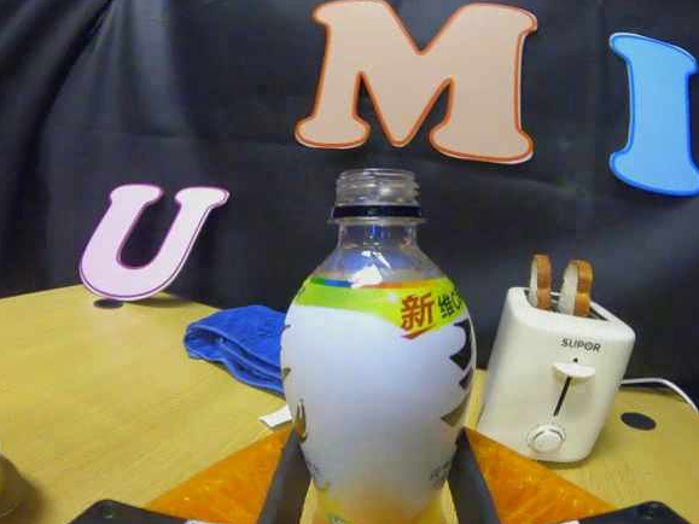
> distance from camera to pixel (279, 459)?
0.113 m.
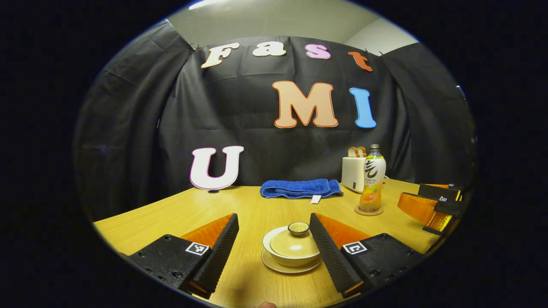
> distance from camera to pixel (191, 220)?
0.272 m.
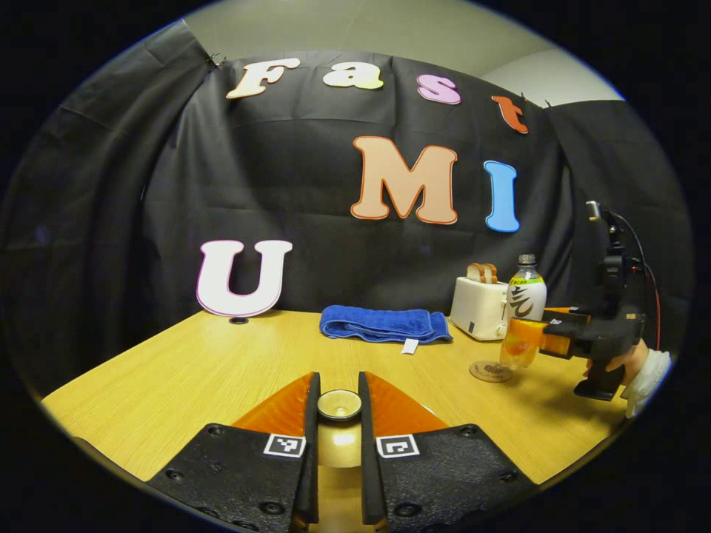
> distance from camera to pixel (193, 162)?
0.627 m.
